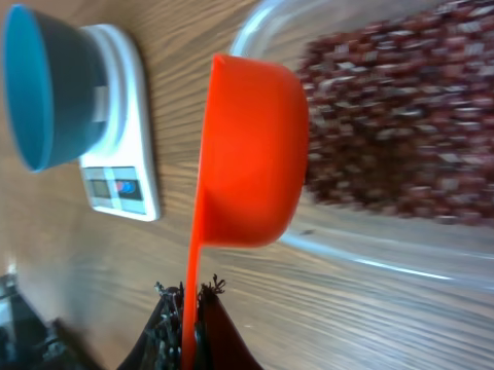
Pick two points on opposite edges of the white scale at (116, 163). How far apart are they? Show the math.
True size ≈ 21.3 cm
Edges: (101, 25), (123, 216)
Size in the image = sqrt((123 - 101)^2 + (216 - 25)^2) = 192 px
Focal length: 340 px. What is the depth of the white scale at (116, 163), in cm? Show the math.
Depth = focal length * true size / size in the image = 340 * 21.3 / 192 = 37.7 cm
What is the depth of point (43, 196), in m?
0.695
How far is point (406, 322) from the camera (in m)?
0.191
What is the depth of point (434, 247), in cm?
17.5
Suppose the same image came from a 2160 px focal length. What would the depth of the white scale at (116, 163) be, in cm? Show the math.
Depth = focal length * true size / size in the image = 2160 * 21.3 / 192 = 239.6 cm
